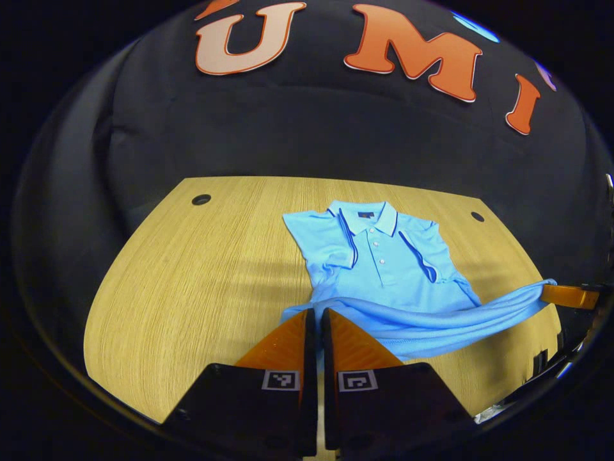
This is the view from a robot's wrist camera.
- Find the distance between the light blue polo shirt at [385, 262] and the camera.
- Approx. 14.0 inches
- What depth would a depth sensor at the camera report for the spot at pixel [486, 230]?
- Approx. 18.2 inches
- Judging from the image, how far is the light blue polo shirt at [385, 262] from the wooden table at [197, 275]?
- Approx. 13.7 inches
- Where along the depth axis is the wooden table at [197, 275], counting from the camera?
- Approx. 12.6 inches
- How far is the spot at pixel [401, 141] from me, looking through this camera?
- Approx. 18.7 inches
- Could you estimate how much farther the spot at pixel [267, 200] is from the camera than the spot at pixel [258, 275]?
- Approx. 7.4 inches
- If I'm looking through this camera, how far away is the spot at pixel [170, 144]?
- Approx. 19.4 inches
